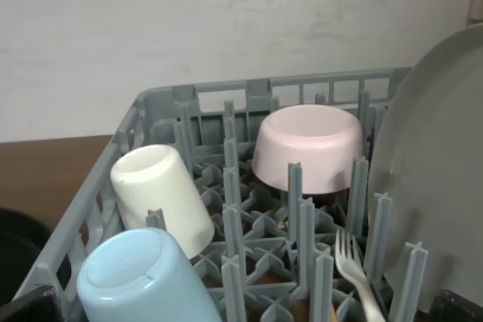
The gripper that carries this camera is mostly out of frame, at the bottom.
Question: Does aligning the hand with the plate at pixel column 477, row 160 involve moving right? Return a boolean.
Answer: true

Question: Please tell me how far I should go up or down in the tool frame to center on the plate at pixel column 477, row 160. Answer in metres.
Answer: Move 0.026 m down.

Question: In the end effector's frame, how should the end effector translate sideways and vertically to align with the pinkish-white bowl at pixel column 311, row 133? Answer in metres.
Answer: Go 0.060 m right and 0.048 m down.

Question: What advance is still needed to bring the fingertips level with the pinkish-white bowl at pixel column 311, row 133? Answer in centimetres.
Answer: Around 26.4 cm forward.

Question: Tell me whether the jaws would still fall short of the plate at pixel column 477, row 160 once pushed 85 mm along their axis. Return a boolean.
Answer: true

